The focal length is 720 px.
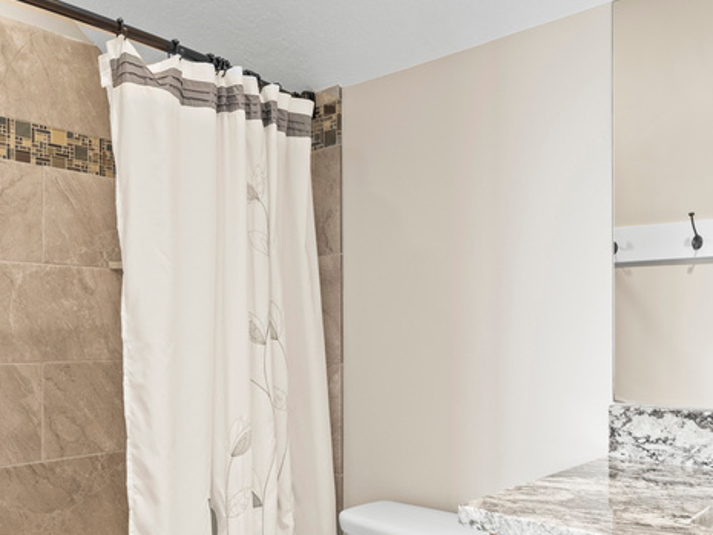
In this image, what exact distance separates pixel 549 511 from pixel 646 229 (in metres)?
0.74

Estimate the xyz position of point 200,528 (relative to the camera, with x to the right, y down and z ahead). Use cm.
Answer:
(-35, 59, 155)

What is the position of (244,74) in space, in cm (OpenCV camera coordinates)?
(-28, -48, 183)

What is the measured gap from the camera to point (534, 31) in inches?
70.1

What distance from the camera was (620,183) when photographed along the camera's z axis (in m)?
1.62

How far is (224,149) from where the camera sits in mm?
1754

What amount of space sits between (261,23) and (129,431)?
1.20m

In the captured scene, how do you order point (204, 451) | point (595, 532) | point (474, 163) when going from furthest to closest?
point (474, 163) → point (204, 451) → point (595, 532)

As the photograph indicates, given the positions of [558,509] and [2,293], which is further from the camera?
[2,293]

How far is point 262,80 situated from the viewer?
6.84 ft

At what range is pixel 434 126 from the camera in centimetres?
195

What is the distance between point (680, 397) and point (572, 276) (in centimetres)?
35

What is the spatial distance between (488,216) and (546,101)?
30 cm

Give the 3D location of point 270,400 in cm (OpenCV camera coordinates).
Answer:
(-22, 34, 179)

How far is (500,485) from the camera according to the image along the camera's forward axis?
1.77 m

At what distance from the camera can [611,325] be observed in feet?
5.30

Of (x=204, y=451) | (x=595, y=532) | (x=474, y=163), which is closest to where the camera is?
(x=595, y=532)

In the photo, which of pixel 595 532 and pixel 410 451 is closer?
pixel 595 532

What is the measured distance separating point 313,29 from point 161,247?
832 mm

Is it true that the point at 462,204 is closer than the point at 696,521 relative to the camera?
No

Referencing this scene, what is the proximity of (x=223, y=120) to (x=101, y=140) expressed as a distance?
0.58 metres

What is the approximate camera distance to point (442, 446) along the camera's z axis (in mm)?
1886

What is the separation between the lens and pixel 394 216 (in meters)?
2.03
